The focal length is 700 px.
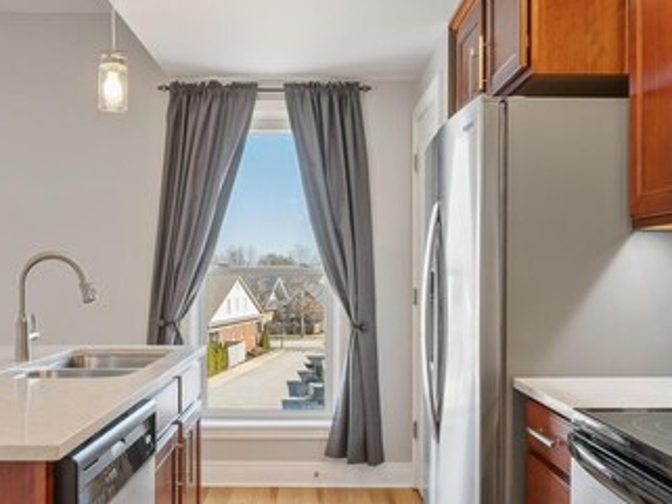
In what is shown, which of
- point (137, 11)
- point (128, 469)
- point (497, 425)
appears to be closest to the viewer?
point (128, 469)

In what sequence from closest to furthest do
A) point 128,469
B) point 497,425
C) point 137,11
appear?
point 128,469
point 497,425
point 137,11

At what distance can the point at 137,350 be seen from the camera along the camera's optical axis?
9.22ft

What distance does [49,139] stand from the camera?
3.93 meters

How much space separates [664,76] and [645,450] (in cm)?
113

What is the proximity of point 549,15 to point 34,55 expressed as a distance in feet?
9.64

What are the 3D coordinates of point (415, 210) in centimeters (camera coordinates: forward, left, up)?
(399, -44, 23)

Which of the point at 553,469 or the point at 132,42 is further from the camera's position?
the point at 132,42

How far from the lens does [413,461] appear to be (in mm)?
3973

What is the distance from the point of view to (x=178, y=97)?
3.95m

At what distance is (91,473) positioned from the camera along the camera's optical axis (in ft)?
4.59

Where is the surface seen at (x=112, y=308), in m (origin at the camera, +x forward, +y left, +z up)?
(3.94, 1.28, -0.32)

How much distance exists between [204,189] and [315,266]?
0.79m

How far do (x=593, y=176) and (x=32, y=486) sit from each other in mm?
1723

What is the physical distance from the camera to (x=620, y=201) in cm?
214

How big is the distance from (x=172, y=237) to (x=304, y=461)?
1.48 m

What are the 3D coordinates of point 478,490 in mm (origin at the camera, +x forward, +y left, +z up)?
(2082, -421, -710)

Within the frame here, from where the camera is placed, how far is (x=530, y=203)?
6.92ft

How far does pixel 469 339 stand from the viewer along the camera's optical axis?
2.16 m

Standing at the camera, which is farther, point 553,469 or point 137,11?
point 137,11

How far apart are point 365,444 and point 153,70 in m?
2.44

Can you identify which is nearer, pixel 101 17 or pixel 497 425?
pixel 497 425

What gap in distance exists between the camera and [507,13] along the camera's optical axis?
244 cm
